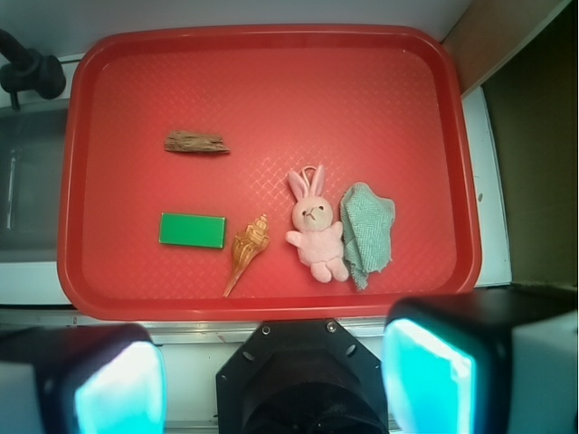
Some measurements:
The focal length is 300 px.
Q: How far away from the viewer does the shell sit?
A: About 261 mm
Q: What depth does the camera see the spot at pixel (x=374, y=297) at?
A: About 284 mm
